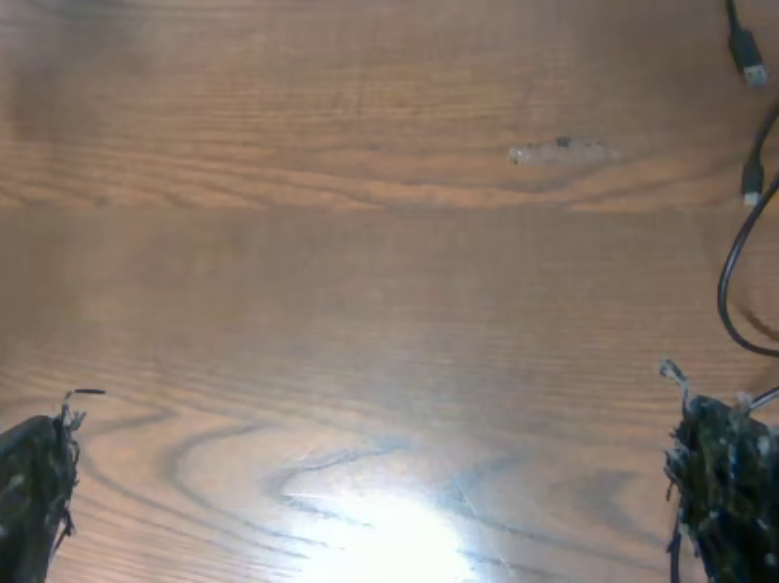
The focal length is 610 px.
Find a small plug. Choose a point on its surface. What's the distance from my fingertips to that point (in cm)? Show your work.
Where the fingertips would meet: pixel (354, 466), depth ≈ 9.5 cm
Small plug: pixel (744, 49), depth ≈ 43.6 cm
Forward = object depth − fingertip depth = 43.6 − 9.5 = 34.1 cm
Right of the fingertips ≈ 28.3 cm
Down from the fingertips ≈ -17.7 cm
Straight-line distance = √(forward² + right² + down²) = √(34.1² + 28.3² + (-17.7)²) = 47.7 cm
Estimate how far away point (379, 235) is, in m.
0.49
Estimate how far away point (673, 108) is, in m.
0.45
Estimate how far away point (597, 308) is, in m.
0.43
